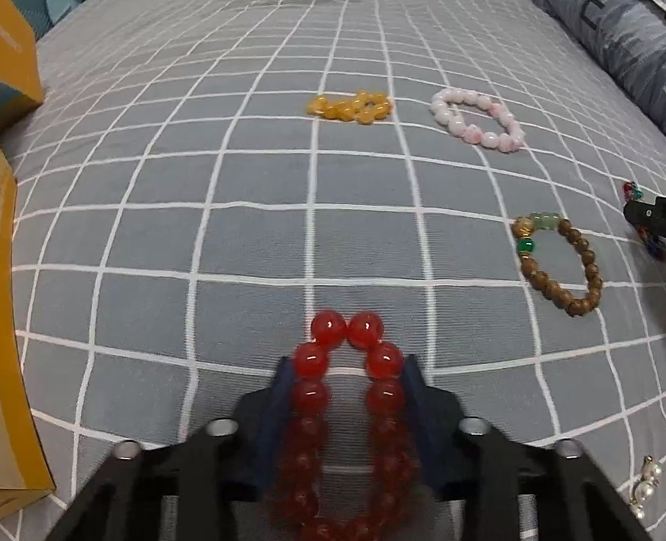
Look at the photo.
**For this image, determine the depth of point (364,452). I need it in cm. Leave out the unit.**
9.6

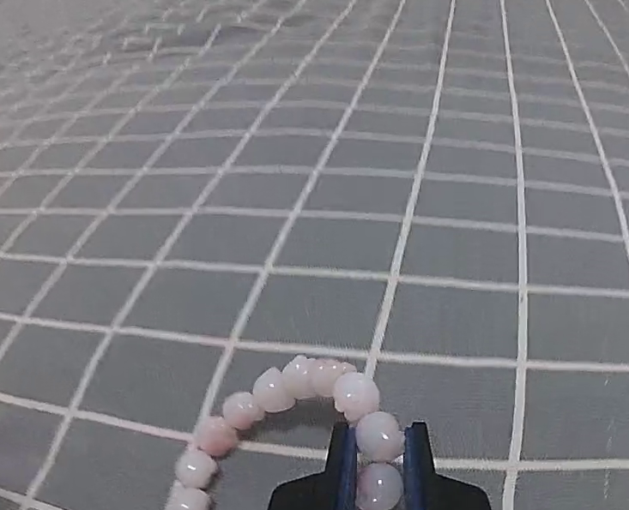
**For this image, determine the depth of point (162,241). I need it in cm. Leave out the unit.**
22.9

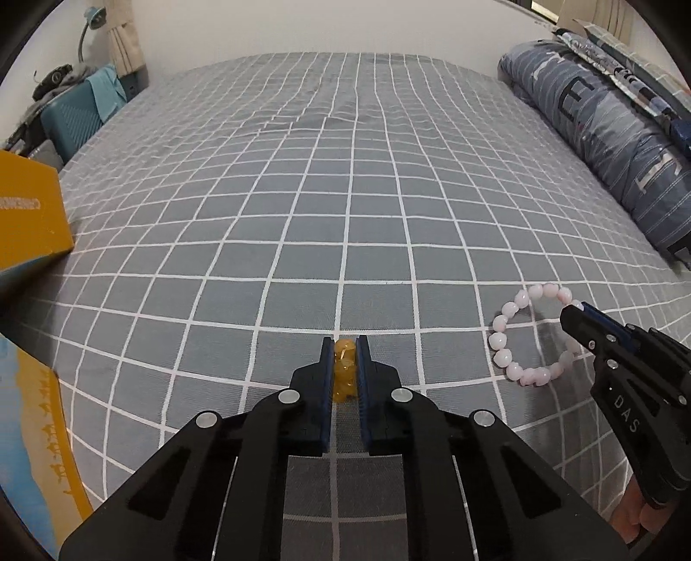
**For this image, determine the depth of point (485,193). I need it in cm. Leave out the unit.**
26.7

